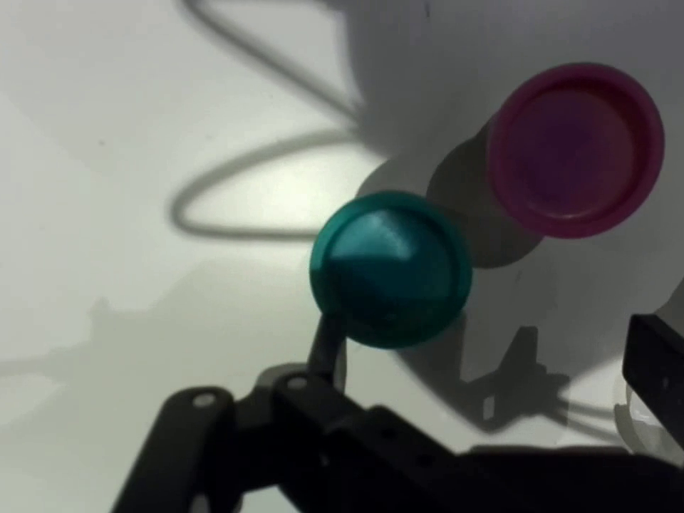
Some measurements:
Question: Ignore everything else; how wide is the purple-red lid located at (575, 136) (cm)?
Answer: Close to 5.1 cm.

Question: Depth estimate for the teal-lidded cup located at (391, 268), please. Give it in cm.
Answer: Looks like 16.9 cm.

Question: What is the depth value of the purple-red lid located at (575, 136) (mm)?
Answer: I'd say 161 mm.

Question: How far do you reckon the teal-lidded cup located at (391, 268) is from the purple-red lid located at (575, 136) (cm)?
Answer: It's about 7.0 cm.

